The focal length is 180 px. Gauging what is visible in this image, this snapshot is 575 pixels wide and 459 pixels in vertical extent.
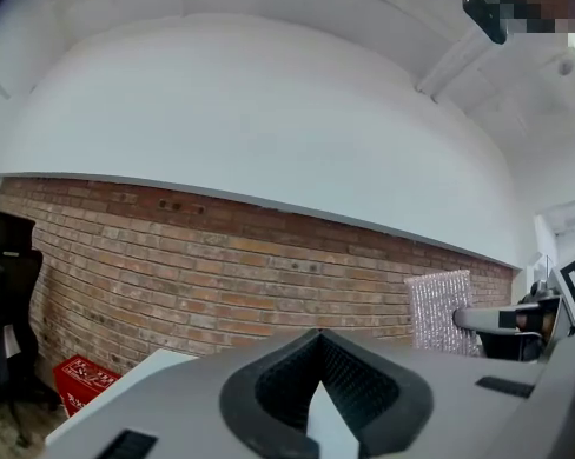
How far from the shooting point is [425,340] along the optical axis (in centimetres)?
15.9

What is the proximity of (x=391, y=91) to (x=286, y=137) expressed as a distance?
0.976 metres

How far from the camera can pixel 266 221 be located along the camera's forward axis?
2.591 feet

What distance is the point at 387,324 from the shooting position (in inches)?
29.46

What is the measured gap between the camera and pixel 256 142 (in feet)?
2.327

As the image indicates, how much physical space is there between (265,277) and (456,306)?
668mm

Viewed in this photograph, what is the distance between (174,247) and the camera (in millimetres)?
713

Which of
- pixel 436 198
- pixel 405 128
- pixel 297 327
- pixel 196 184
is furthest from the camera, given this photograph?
pixel 405 128

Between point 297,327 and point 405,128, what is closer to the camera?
point 297,327

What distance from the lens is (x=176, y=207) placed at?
749 millimetres

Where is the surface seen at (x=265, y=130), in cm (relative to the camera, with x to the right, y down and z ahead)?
(-10.3, -43.0, 73.0)

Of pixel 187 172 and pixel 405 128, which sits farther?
pixel 405 128

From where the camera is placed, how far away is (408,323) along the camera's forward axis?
763 millimetres

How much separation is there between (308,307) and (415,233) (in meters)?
0.631

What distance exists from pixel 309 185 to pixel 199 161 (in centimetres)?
43.9

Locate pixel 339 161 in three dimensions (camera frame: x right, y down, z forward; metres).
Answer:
(0.226, -0.307, 0.748)

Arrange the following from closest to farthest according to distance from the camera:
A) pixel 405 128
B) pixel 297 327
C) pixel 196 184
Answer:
1. pixel 196 184
2. pixel 297 327
3. pixel 405 128

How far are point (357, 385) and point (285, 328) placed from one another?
723 millimetres

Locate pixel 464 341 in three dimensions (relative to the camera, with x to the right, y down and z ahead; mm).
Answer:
(213, 137, 126)

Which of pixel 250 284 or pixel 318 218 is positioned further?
pixel 318 218

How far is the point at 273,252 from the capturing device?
2.507 feet

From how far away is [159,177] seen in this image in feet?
2.054

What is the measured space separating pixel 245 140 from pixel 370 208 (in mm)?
602
